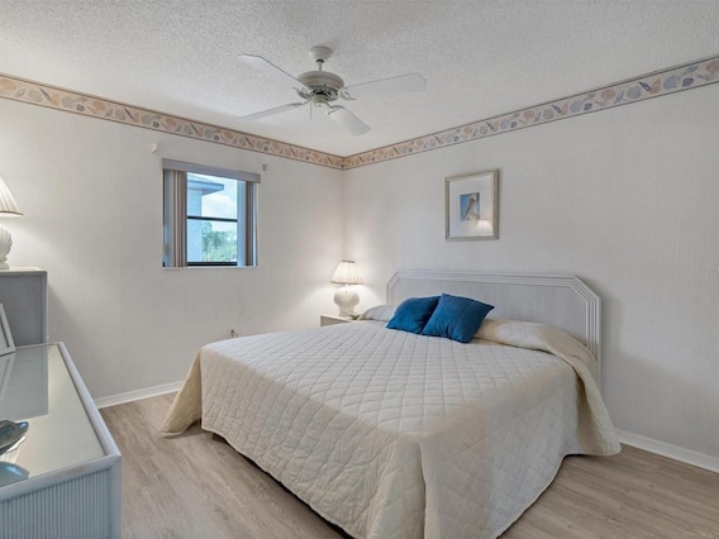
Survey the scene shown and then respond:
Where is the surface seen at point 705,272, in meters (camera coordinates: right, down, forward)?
(2.12, 0.02, 2.46)

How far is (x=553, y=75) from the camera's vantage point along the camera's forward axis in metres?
2.65

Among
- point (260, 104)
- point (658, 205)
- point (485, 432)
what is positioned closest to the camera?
point (485, 432)

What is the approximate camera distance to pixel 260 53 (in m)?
2.36

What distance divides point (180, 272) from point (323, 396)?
2.30m

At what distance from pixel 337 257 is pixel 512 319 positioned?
225cm

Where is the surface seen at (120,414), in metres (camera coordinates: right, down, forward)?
(-1.84, 1.12, 3.00)

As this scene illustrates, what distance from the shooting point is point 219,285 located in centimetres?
382

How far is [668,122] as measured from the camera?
2.59 m

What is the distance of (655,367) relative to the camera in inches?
104

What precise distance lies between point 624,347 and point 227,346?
2736 millimetres

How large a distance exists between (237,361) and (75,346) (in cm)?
155

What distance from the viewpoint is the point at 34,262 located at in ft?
9.21

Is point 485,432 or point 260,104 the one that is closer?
point 485,432

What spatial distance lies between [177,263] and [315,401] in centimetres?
229

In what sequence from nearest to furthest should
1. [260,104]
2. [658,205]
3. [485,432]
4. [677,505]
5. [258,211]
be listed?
[485,432] → [677,505] → [658,205] → [260,104] → [258,211]

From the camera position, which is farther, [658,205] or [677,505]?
[658,205]

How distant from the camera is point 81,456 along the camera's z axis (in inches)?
33.9

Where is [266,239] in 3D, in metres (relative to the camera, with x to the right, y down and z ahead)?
(-0.98, -0.31, 4.14)

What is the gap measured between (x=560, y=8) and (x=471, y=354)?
1939mm

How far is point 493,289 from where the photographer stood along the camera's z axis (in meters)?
3.41

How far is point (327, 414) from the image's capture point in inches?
69.9
